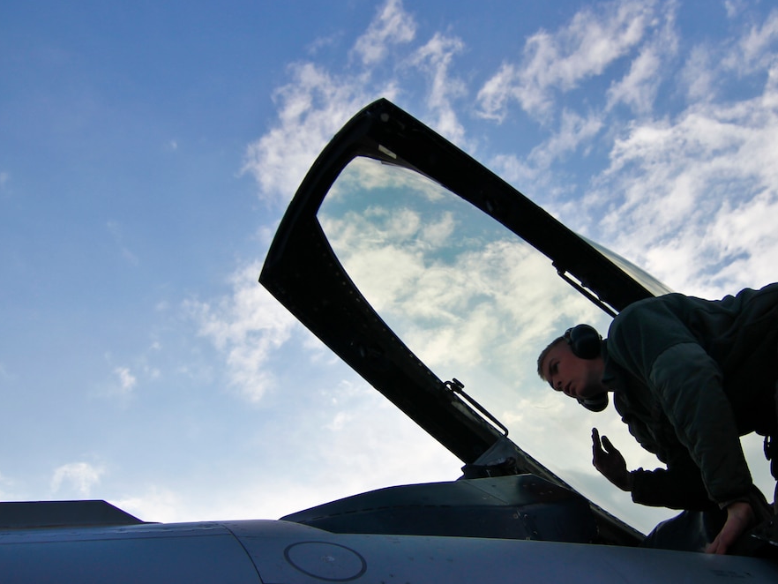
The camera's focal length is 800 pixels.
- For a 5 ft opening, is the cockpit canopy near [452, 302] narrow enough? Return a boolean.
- true
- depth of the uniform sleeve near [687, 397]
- 5 ft
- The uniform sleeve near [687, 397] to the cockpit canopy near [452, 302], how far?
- 3 ft
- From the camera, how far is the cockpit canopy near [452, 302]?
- 7 ft
